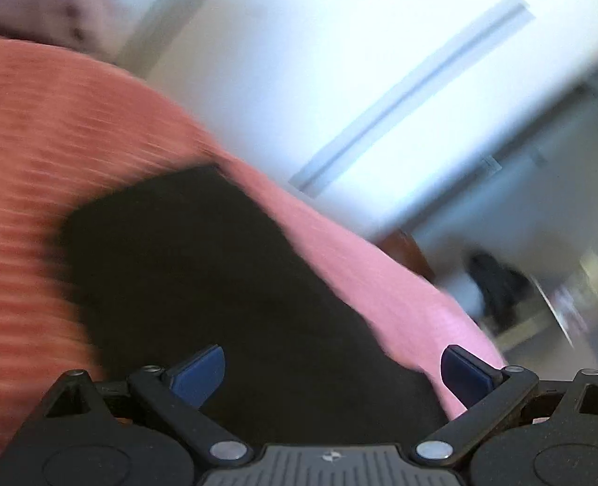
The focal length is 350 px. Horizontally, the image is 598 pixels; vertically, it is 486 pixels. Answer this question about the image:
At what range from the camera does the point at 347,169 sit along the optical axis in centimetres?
134.4

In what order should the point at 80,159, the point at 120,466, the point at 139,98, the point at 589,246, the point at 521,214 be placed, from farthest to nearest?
the point at 521,214 > the point at 589,246 > the point at 139,98 > the point at 80,159 > the point at 120,466

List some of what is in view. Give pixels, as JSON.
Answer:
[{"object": "pants", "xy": [215, 277]}, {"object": "bedspread", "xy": [14, 192]}]

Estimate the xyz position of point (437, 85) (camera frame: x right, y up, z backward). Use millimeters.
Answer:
(492, 590, -1128)

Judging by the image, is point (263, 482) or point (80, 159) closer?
point (263, 482)

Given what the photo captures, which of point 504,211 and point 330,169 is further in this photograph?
point 504,211

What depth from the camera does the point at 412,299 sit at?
543 mm

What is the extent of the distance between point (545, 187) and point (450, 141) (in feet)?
4.482

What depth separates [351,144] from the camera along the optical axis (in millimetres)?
1268

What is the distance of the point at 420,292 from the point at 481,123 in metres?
1.061

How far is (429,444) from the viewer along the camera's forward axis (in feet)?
0.189

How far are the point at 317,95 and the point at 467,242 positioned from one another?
1.846 m

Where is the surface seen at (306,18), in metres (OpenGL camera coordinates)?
(0.005, 0.684, -0.906)

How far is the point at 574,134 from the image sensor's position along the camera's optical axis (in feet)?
6.490

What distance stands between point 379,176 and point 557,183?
5.375 ft

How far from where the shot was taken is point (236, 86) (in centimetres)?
103.3

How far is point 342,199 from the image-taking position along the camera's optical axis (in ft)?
4.772

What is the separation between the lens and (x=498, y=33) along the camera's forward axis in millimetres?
976
